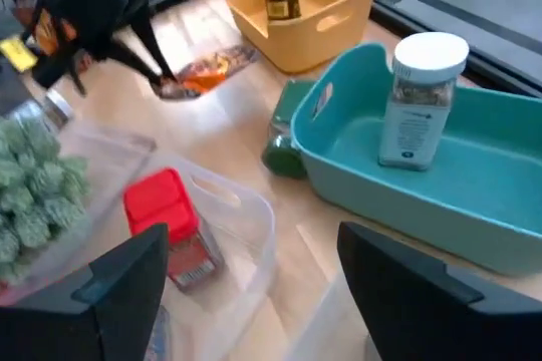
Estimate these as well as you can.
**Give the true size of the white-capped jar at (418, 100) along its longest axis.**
11.2 centimetres.

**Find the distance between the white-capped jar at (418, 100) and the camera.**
24.0 centimetres.

